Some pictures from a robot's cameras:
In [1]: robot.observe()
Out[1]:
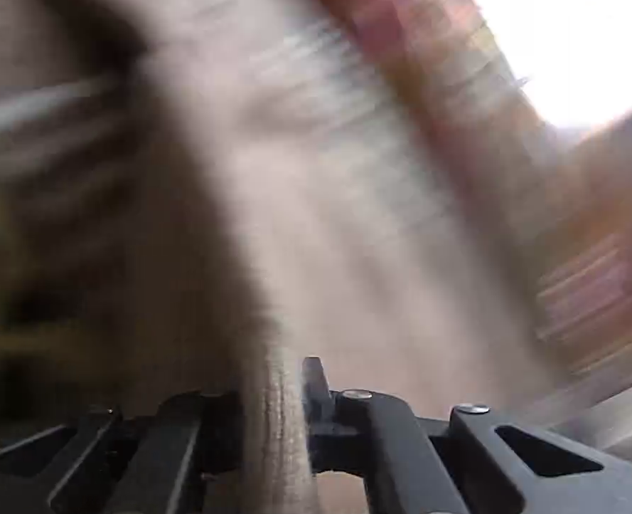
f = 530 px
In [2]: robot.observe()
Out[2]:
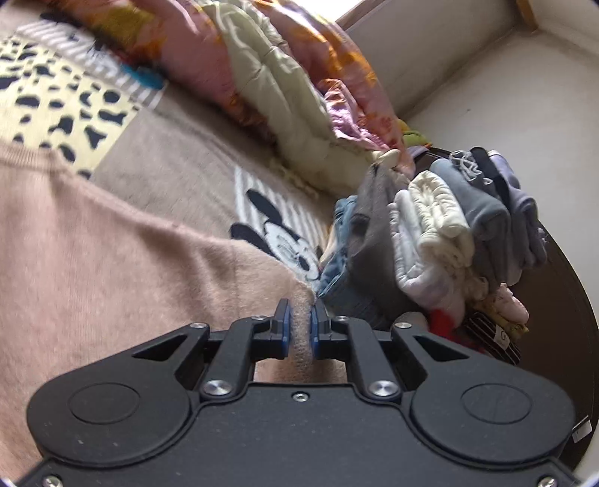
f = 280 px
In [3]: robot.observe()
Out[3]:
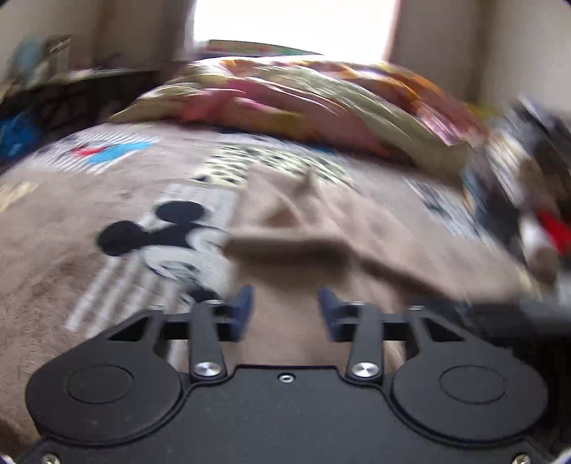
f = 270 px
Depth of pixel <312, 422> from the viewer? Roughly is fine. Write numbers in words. forty-six millimetres
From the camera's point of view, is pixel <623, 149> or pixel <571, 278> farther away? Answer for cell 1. pixel <623, 149>
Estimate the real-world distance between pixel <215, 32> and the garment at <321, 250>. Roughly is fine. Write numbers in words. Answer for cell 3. one thousand eight hundred forty-six millimetres
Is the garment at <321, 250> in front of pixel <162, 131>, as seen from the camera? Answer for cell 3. yes
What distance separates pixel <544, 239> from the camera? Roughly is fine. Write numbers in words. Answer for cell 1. nine hundred fourteen millimetres
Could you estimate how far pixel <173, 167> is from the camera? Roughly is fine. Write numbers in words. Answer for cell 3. four hundred fifty-eight millimetres
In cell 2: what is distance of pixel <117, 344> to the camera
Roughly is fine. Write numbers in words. one hundred twenty-nine millimetres
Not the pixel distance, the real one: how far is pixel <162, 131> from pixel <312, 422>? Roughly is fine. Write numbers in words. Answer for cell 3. eight hundred eleven millimetres
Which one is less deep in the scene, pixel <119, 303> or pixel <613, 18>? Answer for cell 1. pixel <119, 303>
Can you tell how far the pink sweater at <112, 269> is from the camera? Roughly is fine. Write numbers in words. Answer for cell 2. one hundred fifty-nine millimetres
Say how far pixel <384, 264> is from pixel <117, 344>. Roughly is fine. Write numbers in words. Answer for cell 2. three hundred fourteen millimetres
